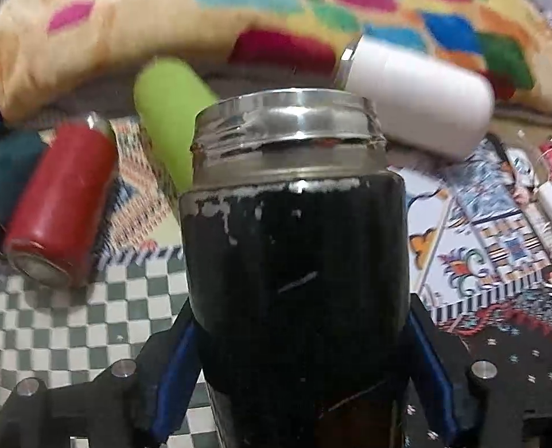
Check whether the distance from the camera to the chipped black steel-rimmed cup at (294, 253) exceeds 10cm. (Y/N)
N
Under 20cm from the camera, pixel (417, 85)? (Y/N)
N
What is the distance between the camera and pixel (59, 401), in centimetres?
6.7cm
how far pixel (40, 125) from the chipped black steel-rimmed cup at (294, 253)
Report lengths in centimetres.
63.5cm
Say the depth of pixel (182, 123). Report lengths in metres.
0.233m
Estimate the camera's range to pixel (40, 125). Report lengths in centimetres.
51.1cm
